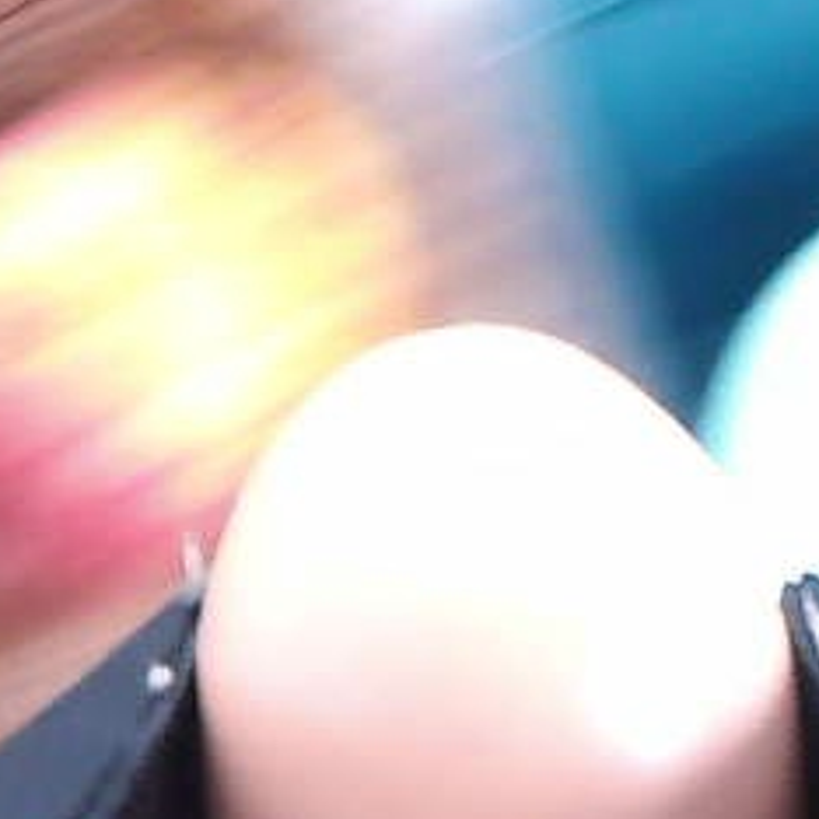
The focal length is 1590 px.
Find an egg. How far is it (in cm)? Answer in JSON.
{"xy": [498, 722], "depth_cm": 9.6}
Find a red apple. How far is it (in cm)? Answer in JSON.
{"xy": [64, 337], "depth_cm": 22.5}
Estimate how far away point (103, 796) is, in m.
0.093
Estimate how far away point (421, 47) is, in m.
0.334
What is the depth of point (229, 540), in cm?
11.2
